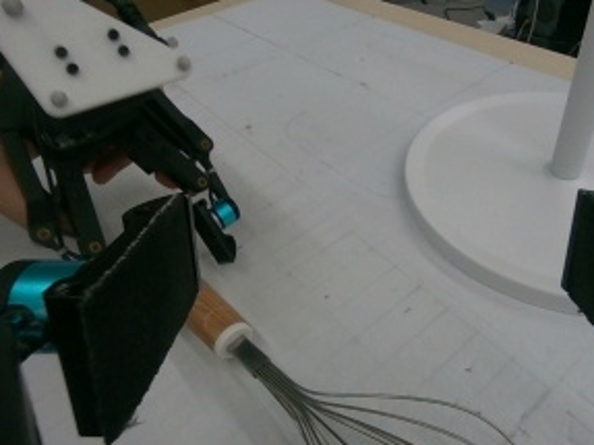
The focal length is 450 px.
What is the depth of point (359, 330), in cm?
23.1
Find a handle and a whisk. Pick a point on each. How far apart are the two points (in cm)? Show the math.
Handle: pixel (216, 323), depth ~ 21.2 cm
Whisk: pixel (321, 410), depth ~ 20.2 cm
Difference in the image plane ~ 6.2 cm
Depth difference = 21.2 - 20.2 = 1.0 cm
Total distance = sqrt(difference in the image plane**2 + depth difference**2) = sqrt(6.2**2 + 1.0**2) = 6.3 cm
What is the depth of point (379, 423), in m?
0.196
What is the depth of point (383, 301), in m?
0.244
